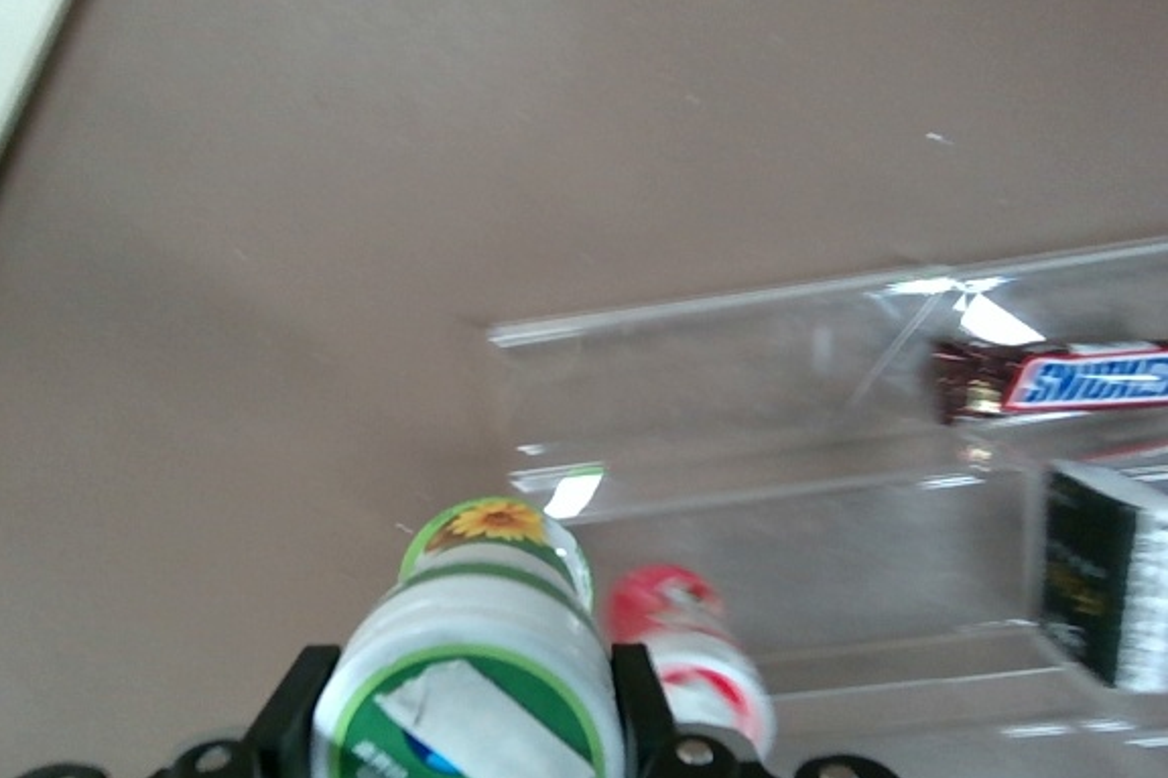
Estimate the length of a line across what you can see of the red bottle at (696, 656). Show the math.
Actual size ≈ 9.0 cm
Opposite edges: (629, 574), (770, 747)
Size in the image = √((770 - 629)² + (747 - 574)²) = 223 px
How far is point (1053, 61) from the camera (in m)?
0.382
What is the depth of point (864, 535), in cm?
42.5
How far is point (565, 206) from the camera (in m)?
0.408
